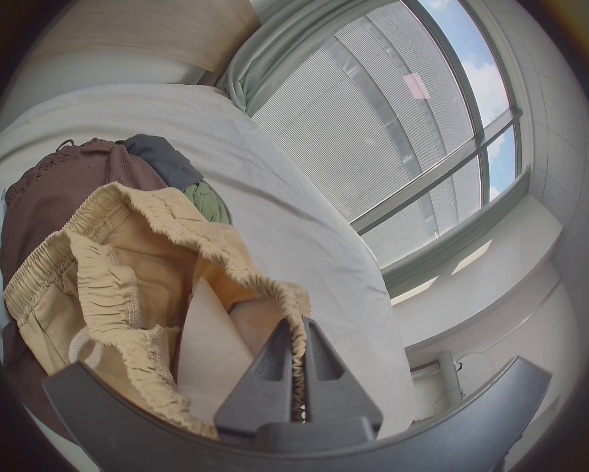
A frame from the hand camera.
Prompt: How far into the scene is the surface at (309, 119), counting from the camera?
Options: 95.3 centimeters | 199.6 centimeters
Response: 95.3 centimeters

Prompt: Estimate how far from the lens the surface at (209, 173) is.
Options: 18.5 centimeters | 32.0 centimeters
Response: 32.0 centimeters

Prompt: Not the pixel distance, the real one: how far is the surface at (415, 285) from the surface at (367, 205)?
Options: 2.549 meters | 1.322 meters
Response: 1.322 meters

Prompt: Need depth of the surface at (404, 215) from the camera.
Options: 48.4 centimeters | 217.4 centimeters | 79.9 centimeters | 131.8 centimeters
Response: 131.8 centimeters

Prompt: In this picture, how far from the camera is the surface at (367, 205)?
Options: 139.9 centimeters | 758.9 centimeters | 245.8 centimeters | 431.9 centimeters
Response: 139.9 centimeters

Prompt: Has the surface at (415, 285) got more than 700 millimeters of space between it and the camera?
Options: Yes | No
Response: Yes

